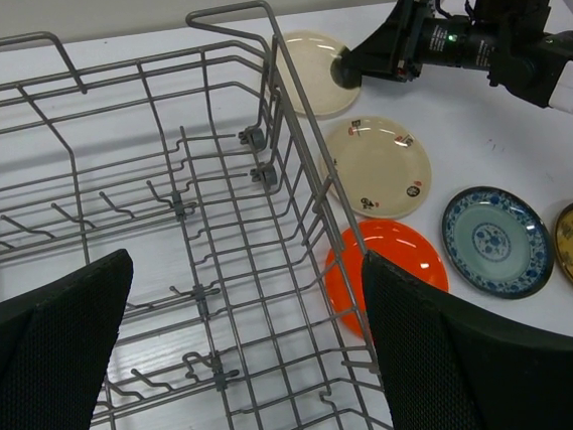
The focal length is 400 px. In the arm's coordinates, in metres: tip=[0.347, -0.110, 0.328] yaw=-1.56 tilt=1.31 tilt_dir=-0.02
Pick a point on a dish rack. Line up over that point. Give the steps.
Dish rack: pixel (173, 157)
Where the gripper would land: (219, 343)
Gap right in the picture ≈ -0.072 m
Gap up in the picture ≈ 0.228 m
Picture right, in the arm's axes = (cos(yaw), sin(yaw)) = (cos(-1.56), sin(-1.56)) = (0.011, -1.000)
Picture up, in the arm's axes = (-sin(yaw), cos(yaw)) = (1.000, 0.011)
Move = gap right × picture right + gap up × picture up = -0.072 × (0.011, -1.000) + 0.228 × (1.000, 0.011) = (0.227, 0.075) m
New position = tip + move = (0.347, -0.110) + (0.227, 0.075) = (0.574, -0.035) m
Length of the move = √(0.227² + 0.075²) = 0.239 m
Already lined up (within 0.02 m)? 0.239 ≥ 0.02, so no
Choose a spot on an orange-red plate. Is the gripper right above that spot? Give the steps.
Orange-red plate: pixel (393, 239)
Where the gripper would land: (219, 343)
Gap right in the picture ≈ 0.208 m
Gap up in the picture ≈ 0.127 m
Picture right, in the arm's axes = (cos(yaw), sin(yaw)) = (cos(-1.56), sin(-1.56)) = (0.011, -1.000)
Picture up, in the arm's axes = (-sin(yaw), cos(yaw)) = (1.000, 0.011)
Move = gap right × picture right + gap up × picture up = 0.208 × (0.011, -1.000) + 0.127 × (1.000, 0.011) = (0.129, -0.207) m
New position = tip + move = (0.347, -0.110) + (0.129, -0.207) = (0.476, -0.317) m
Length of the move = √(0.129² + (-0.207)²) = 0.244 m
Lined up (within 0.02 m)? 0.244 ≥ 0.02, so no
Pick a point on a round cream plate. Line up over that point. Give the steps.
Round cream plate: pixel (382, 162)
Where the gripper would land: (219, 343)
Gap right in the picture ≈ 0.210 m
Gap up in the picture ≈ 0.241 m
Picture right, in the arm's axes = (cos(yaw), sin(yaw)) = (cos(-1.56), sin(-1.56)) = (0.011, -1.000)
Picture up, in the arm's axes = (-sin(yaw), cos(yaw)) = (1.000, 0.011)
Move = gap right × picture right + gap up × picture up = 0.210 × (0.011, -1.000) + 0.241 × (1.000, 0.011) = (0.243, -0.207) m
New position = tip + move = (0.347, -0.110) + (0.243, -0.207) = (0.590, -0.317) m
Length of the move = √(0.243² + (-0.207)²) = 0.319 m
Already lined up (within 0.02 m)? 0.319 ≥ 0.02, so no
